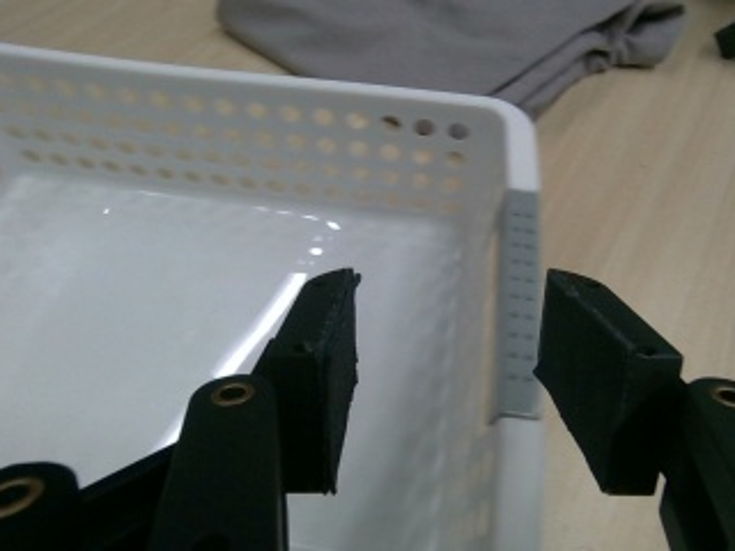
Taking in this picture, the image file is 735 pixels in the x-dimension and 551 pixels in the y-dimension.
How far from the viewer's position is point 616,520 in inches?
7.04

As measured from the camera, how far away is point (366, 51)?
1.042ft

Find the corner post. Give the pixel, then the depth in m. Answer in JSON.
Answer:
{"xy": [517, 299], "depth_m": 0.151}

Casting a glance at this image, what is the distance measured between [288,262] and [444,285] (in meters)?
0.076

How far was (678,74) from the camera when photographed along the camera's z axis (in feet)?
1.049

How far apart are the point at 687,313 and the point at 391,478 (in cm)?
15.7

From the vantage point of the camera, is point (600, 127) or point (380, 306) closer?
point (380, 306)

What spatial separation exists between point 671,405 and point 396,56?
0.965 feet

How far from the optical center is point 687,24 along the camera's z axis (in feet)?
1.158

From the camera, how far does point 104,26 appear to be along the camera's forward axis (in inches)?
14.08

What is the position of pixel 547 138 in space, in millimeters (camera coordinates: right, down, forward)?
(108, -82, 289)

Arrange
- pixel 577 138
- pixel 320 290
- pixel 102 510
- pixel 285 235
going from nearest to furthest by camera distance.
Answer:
pixel 102 510, pixel 320 290, pixel 285 235, pixel 577 138

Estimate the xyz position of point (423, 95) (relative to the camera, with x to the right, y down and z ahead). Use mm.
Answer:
(24, -75, 205)

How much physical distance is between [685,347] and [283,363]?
8.28 inches

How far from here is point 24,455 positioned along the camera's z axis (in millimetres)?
200

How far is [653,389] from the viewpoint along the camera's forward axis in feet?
0.227

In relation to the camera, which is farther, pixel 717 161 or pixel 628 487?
pixel 717 161

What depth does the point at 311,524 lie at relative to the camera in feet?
0.600
